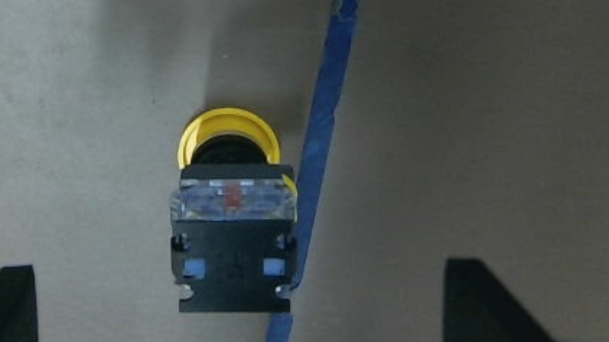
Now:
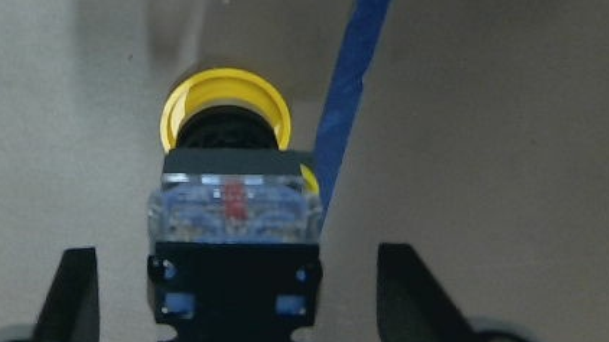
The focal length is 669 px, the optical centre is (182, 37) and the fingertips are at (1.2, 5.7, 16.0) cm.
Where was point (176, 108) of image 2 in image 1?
[190, 139]
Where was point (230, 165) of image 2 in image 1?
[229, 173]
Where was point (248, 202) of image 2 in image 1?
[242, 196]
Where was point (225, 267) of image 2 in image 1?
[223, 237]
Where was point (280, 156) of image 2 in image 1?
[267, 167]
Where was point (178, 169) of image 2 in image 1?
[191, 176]
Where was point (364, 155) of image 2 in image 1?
[339, 175]
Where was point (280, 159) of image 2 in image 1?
[267, 169]
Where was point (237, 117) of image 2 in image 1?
[236, 142]
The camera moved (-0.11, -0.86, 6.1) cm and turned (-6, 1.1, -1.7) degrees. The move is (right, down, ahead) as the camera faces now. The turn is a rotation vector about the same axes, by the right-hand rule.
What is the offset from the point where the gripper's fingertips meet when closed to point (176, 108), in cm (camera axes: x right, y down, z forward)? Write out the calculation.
Match in image 1: (190, 139)
Lens distortion: small
With the camera's turn undone = (190, 139) rotated by (6, -1.1, 1.7) degrees = (175, 68)
Shift in y = 68 - 108 = -40 px
Pixels from centre = 68 - 37 = 31 px
Depth = (focal length * move down - pixels from centre * move ahead) / shift = (669 * (-0.86) - 31 * 6.1) / (-40) = (-575.34 - 189.1) / (-40) = -764.44 / (-40) = 19.1 cm
Right of the camera = (x - centre x) * depth / focal length = (176 - 182) * 19.1 / 669 = -0.2 cm
Down from the camera = (y - centre y) * depth / focal length = (108 - 37) * 19.1 / 669 = 2.0 cm
From the fingertips = (right, down, depth) - fingertips = (-0.2, 2.0, 19.1) - (1.2, 5.7, 16.0) = (-1.4, -3.7, 3.1) cm
If I closed now, would that point be between the fingertips? no
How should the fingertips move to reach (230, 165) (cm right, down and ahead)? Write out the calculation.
Match in image 1: (229, 173)
Lens distortion: small
With the camera's turn undone = (229, 173) rotated by (6, -1.1, 1.7) degrees = (213, 102)
Shift in y = 102 - 165 = -63 px
Pixels from centre = 102 - 37 = 65 px
Depth = (focal length * move down - pixels from centre * move ahead) / shift = (669 * (-0.86) - 65 * 6.1) / (-63) = (-575.34 - 396.5) / (-63) = -971.84 / (-63) = 15.4 cm
Right of the camera = (x - centre x) * depth / focal length = (230 - 182) * 15.4 / 669 = 1.1 cm
Down from the camera = (y - centre y) * depth / focal length = (165 - 37) * 15.4 / 669 = 2.9 cm
From the fingertips = (right, down, depth) - fingertips = (1.1, 2.9, 15.4) - (1.2, 5.7, 16.0) = (-0.1, -2.8, -0.6) cm
If I closed now, would that point be between the fingertips? no
